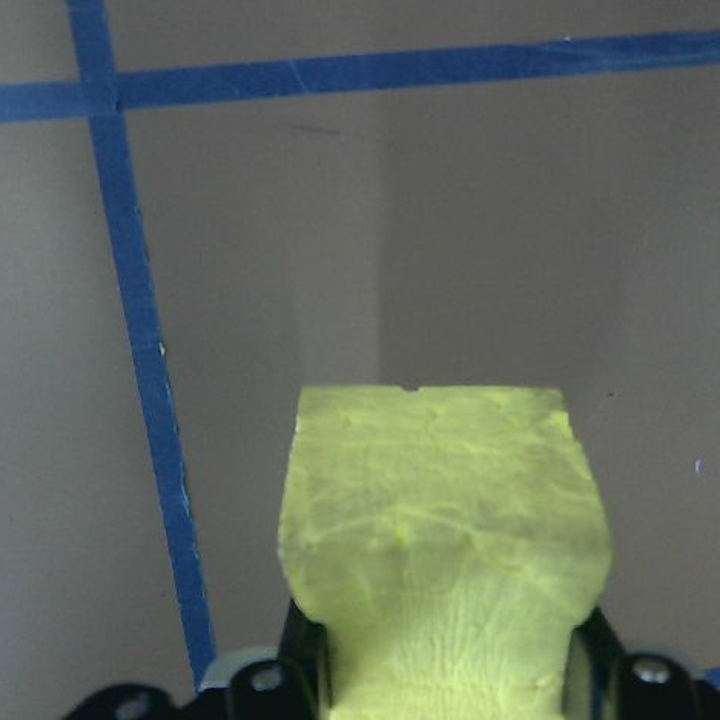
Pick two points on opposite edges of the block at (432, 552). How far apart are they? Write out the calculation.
Physical size ≈ 5.9 cm
Edge pixels: (278, 552), (613, 552)
Apparent size = 613 − 278 = 335 px
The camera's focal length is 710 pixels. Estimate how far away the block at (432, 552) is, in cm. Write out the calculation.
Distance = focal length × physical size / apparent size = 710 × 5.9 / 335 = 12.5 cm
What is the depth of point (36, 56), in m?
0.20
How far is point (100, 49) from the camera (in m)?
0.20
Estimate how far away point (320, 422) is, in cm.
15.9
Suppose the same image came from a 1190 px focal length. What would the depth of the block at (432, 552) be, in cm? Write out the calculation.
Distance = focal length × physical size / apparent size = 1190 × 5.9 / 335 = 21.0 cm
